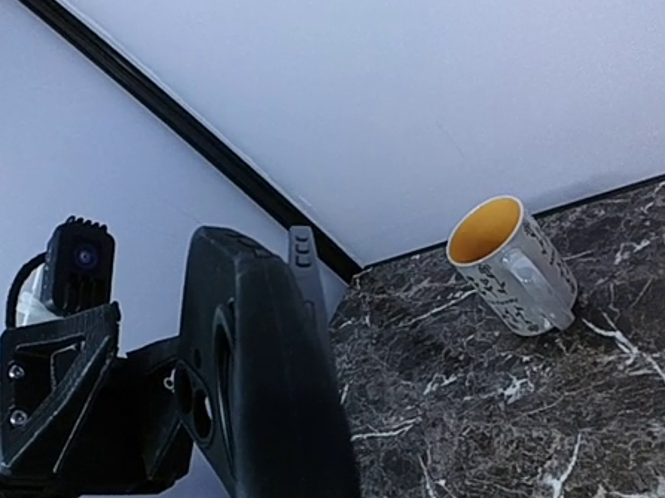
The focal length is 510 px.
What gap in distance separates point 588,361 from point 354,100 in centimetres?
42.4

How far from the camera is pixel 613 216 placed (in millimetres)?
505

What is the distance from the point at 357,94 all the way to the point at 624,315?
412 mm

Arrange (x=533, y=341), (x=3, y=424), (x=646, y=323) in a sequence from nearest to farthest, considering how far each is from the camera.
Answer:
1. (x=3, y=424)
2. (x=646, y=323)
3. (x=533, y=341)

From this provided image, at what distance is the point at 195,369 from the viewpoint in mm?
176

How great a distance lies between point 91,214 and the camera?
693mm

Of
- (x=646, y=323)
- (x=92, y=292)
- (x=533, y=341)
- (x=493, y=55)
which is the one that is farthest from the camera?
(x=493, y=55)

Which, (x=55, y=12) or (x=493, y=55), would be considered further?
(x=55, y=12)

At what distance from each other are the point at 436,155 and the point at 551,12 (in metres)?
0.26

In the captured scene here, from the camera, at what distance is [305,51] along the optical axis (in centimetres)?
61.7

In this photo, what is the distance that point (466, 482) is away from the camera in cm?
41.7

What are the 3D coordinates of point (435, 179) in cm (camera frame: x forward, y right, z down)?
(68.9, 14.1, -9.6)

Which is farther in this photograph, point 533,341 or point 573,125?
point 573,125

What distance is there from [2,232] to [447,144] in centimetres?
61.4

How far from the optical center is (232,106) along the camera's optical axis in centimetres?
75.2

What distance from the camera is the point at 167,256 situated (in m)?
0.75

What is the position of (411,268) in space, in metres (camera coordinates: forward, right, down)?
(0.759, 0.118, 0.028)

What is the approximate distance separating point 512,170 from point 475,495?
39.3 centimetres

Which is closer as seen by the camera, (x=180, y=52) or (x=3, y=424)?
(x=3, y=424)

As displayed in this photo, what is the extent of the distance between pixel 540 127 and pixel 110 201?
0.60 m

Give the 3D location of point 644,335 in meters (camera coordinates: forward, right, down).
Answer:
(0.381, 0.272, 0.069)

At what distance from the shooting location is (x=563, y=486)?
1.128 ft

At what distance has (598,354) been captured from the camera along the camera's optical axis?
0.41 metres
